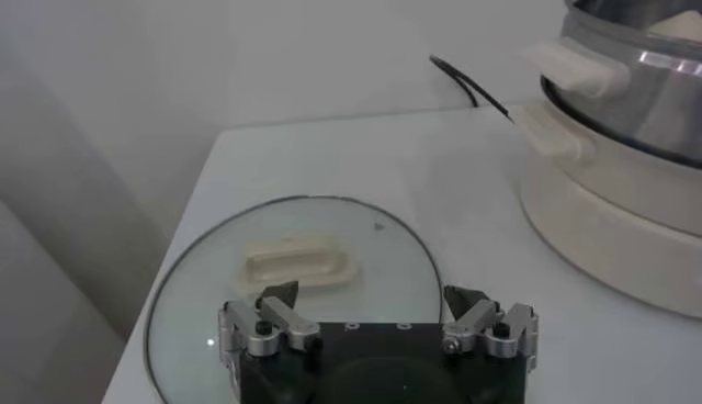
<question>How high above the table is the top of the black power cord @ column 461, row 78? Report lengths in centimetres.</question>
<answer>8.4</answer>
